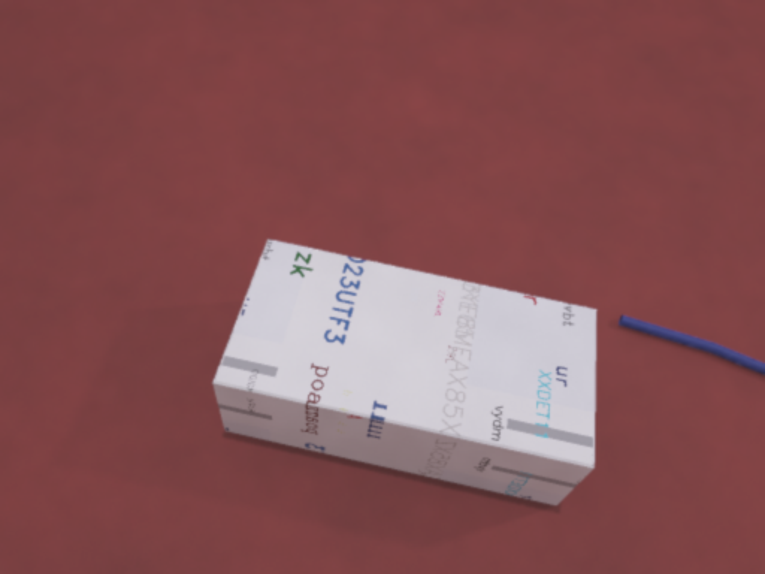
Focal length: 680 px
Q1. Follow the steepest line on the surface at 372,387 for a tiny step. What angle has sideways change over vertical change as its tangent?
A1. 90°

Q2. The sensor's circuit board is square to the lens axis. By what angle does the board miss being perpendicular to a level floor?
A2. 55°

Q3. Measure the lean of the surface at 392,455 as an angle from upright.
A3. 0°

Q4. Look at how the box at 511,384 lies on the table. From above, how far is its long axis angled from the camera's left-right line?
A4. 11°

